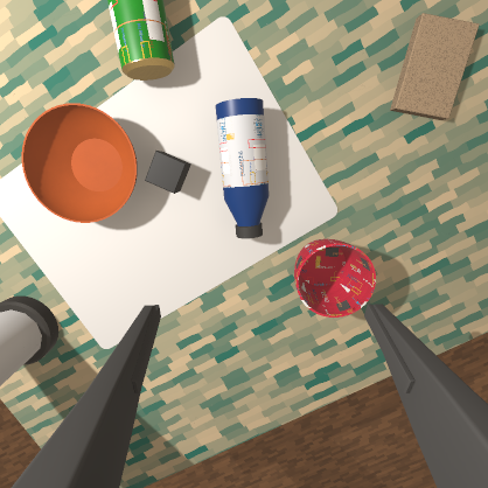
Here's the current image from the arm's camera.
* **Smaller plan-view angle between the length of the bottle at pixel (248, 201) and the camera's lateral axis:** 85 deg
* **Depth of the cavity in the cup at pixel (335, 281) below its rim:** 0.06 m
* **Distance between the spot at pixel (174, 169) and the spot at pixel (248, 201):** 0.09 m
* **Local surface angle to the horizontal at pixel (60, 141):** 46 deg
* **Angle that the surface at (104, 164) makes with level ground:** 0 deg
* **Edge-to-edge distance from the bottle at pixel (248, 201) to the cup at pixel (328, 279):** 0.05 m
